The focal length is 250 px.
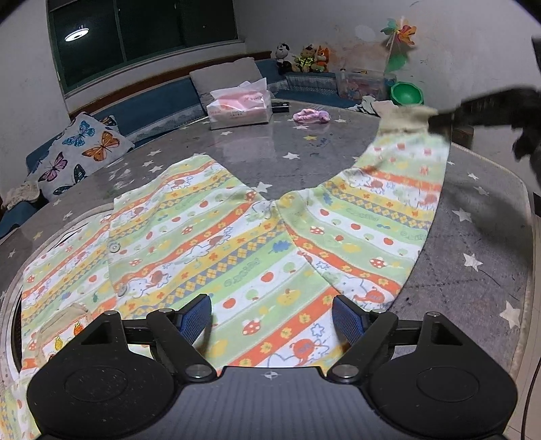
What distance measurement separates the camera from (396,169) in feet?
0.86

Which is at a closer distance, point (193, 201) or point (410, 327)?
point (410, 327)

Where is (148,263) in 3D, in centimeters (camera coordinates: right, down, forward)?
(-11.9, 2.5, 21.7)

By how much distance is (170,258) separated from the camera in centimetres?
21.9

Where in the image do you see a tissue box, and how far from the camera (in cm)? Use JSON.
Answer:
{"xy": [240, 108], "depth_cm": 45.3}

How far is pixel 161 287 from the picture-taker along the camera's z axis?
194 millimetres

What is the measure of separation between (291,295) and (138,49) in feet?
9.40

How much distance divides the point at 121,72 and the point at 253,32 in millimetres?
1533

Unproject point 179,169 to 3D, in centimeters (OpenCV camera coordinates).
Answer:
(-13.2, -9.6, 32.7)

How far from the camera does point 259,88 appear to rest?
464mm

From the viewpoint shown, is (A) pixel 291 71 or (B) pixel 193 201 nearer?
(B) pixel 193 201

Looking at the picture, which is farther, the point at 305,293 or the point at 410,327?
the point at 305,293

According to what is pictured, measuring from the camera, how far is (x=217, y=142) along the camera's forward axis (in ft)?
1.40

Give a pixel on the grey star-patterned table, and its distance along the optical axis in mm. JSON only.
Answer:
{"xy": [473, 244], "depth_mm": 191}

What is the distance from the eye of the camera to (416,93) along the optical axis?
140.9cm

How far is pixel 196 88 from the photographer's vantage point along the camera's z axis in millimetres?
1638

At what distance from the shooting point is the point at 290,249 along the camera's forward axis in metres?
0.20

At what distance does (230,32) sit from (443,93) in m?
2.47

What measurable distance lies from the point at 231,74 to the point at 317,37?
906 millimetres

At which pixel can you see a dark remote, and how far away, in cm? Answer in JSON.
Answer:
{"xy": [281, 108], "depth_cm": 52.8}
